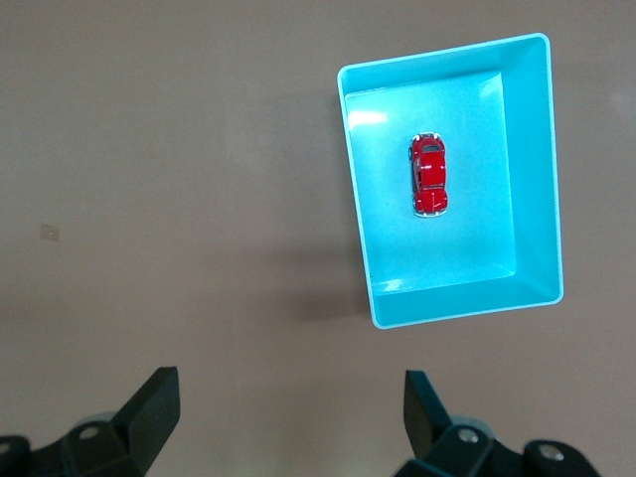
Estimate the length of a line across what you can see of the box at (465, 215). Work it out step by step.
Real size: about 32.3 cm
Edge pixels: (441, 51), (480, 313)
Apparent size = sqrt((480 - 441)^2 + (313 - 51)^2) = 265 px
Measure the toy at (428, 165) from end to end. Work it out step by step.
Real size: about 10.8 cm
Edge pixels: (426, 133), (432, 212)
Apparent size = sqrt((432 - 426)^2 + (212 - 133)^2) = 79 px
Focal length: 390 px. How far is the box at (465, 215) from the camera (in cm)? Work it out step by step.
Depth = focal length * real size / apparent size = 390 * 32.3 / 265 = 47.5 cm
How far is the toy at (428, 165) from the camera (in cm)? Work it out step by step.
Depth = focal length * real size / apparent size = 390 * 10.8 / 79 = 53.3 cm
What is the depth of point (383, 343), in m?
0.59
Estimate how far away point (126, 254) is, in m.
0.58
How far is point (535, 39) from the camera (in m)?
0.43
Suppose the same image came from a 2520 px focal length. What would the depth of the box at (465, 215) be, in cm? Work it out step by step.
Depth = focal length * real size / apparent size = 2520 * 32.3 / 265 = 307.2 cm
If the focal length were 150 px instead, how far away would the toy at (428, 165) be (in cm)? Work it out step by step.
Depth = focal length * real size / apparent size = 150 * 10.8 / 79 = 20.5 cm
